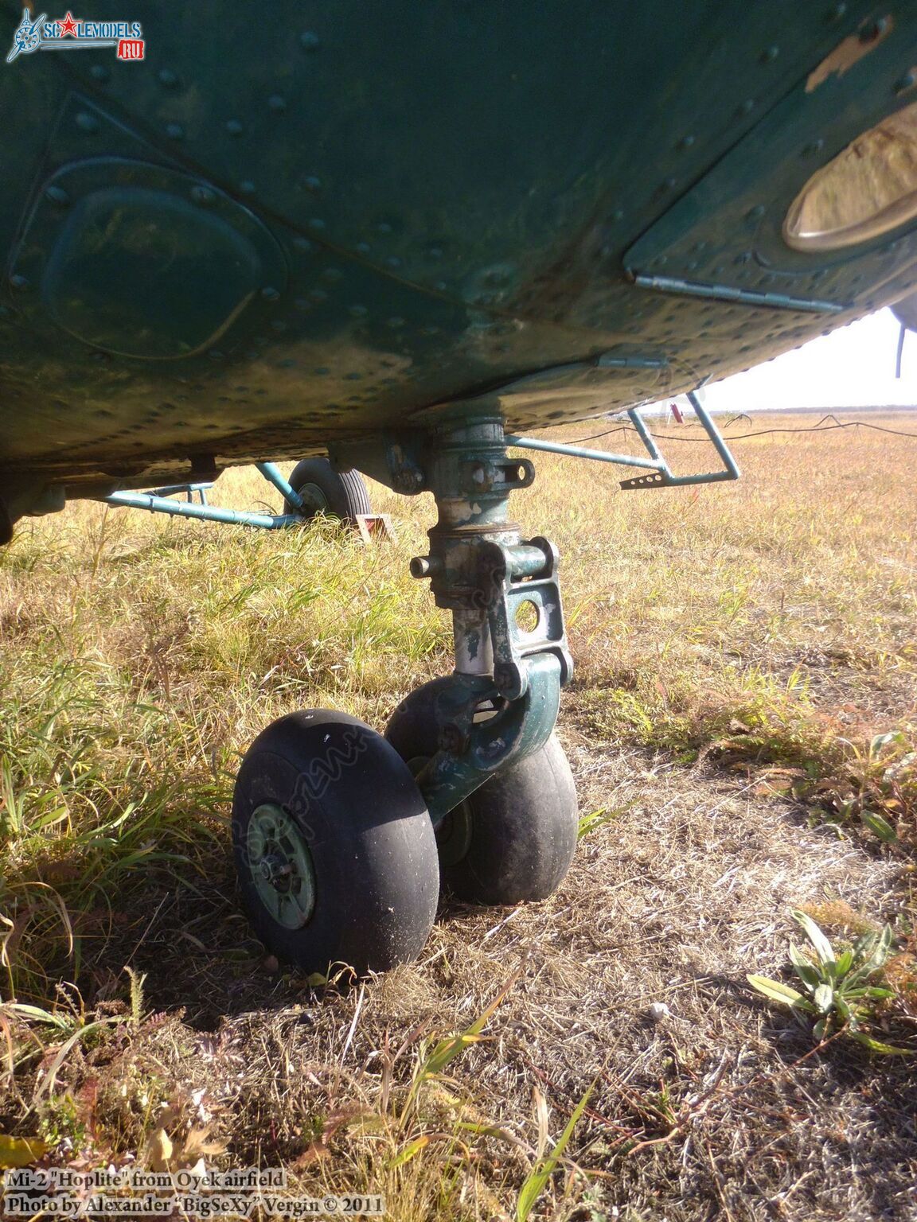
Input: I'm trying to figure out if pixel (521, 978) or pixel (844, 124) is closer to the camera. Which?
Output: pixel (844, 124)
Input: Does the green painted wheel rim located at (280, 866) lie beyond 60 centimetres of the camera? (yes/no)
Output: yes
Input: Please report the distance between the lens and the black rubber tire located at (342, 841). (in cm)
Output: 144 centimetres
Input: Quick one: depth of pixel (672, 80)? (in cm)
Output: 90 centimetres
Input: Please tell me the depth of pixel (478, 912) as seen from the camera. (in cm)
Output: 173 centimetres
